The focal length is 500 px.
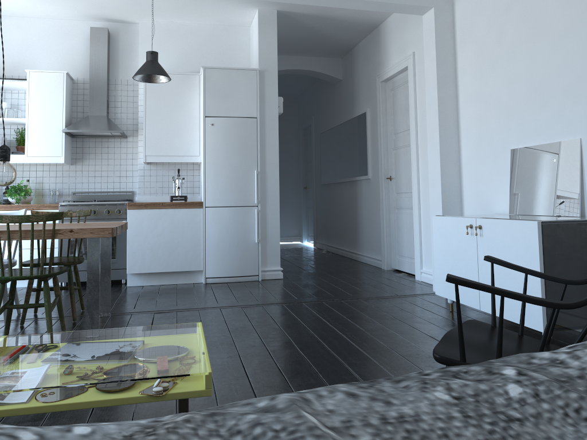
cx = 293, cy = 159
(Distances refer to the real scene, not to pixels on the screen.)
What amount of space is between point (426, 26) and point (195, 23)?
9.60ft

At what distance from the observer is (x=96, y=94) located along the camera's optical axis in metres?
5.93

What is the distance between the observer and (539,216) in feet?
10.3

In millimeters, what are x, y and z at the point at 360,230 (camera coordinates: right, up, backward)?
(952, -1000, -7134)

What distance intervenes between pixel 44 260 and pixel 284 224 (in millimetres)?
6952

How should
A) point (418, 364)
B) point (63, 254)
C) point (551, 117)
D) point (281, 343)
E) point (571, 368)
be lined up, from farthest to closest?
point (63, 254)
point (551, 117)
point (281, 343)
point (418, 364)
point (571, 368)

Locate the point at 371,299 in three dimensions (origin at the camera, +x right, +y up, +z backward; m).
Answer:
(0.68, -1.22, -4.39)

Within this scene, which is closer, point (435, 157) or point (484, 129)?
point (484, 129)

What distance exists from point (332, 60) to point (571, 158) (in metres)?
5.04

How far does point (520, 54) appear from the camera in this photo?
3826 mm

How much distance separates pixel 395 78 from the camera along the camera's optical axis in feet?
20.1

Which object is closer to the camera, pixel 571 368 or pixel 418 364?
pixel 571 368

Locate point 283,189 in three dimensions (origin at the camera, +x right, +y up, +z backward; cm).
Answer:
(-21, -62, -1067)

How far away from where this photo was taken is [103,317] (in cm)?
383

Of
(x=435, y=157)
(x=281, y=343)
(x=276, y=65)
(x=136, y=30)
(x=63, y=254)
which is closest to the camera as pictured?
(x=281, y=343)

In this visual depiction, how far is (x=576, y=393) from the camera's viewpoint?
7.6 inches

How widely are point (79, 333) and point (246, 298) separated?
4.59 feet

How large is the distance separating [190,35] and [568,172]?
15.1 ft

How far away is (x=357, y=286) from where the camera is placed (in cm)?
505

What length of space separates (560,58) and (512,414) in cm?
375

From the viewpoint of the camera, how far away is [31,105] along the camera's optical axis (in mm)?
5593

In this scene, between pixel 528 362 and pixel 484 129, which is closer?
pixel 528 362

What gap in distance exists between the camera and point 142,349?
6.18m
